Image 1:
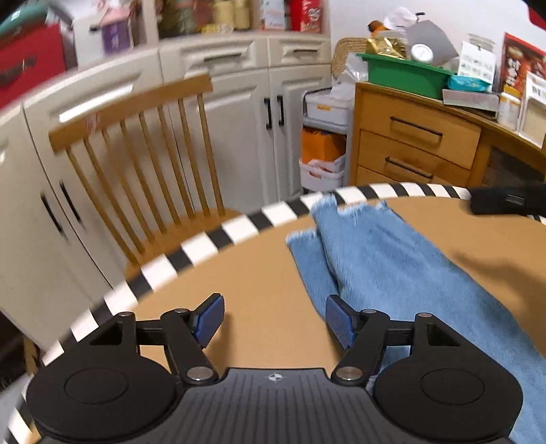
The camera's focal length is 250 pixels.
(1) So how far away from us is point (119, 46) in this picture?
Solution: About 488 millimetres.
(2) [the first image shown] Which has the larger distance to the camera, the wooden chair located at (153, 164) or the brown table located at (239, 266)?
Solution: The wooden chair.
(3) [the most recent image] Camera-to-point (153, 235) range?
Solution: About 726 millimetres.
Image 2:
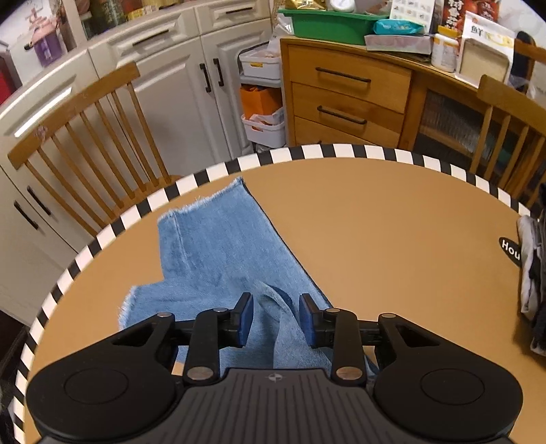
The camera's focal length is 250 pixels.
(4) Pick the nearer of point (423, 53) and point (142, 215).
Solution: Point (142, 215).
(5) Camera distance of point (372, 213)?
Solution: About 273 millimetres.
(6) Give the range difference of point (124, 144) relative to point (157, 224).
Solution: About 406 millimetres.
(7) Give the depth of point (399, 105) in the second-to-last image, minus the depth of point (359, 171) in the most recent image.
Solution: 310 millimetres.
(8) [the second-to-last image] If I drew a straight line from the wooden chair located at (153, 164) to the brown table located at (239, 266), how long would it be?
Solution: About 587 millimetres.
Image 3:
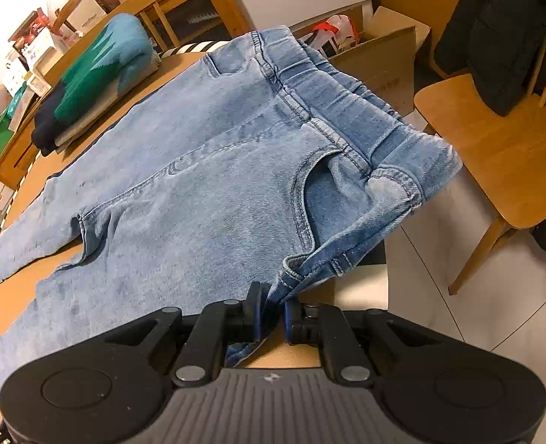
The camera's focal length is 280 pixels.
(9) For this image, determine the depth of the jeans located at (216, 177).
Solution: About 189 millimetres.
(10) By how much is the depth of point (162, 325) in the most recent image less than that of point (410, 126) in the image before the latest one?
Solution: 541 millimetres.
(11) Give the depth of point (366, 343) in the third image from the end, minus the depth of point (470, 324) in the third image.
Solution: -560 millimetres.
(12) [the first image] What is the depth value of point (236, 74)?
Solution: About 772 millimetres.
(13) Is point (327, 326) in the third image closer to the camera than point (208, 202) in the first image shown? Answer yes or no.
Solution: Yes.
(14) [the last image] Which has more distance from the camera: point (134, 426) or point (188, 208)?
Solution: Point (188, 208).
